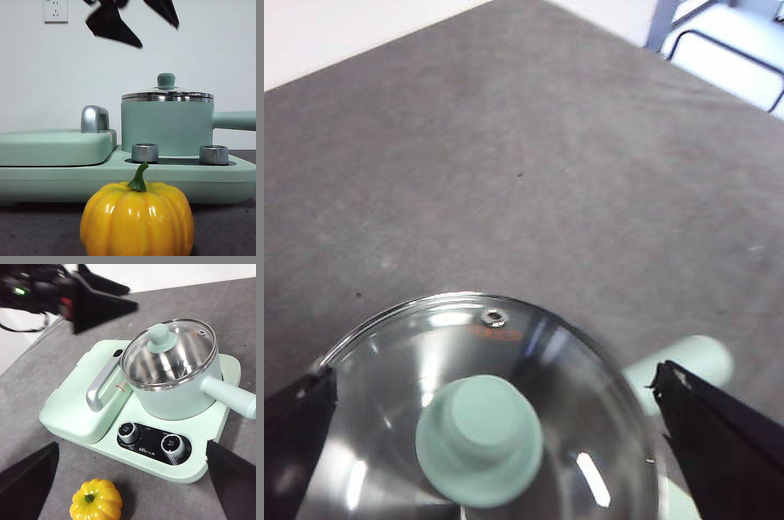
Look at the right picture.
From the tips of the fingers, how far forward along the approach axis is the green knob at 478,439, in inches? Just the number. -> 1.4
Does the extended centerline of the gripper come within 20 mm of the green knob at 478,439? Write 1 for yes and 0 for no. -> 0
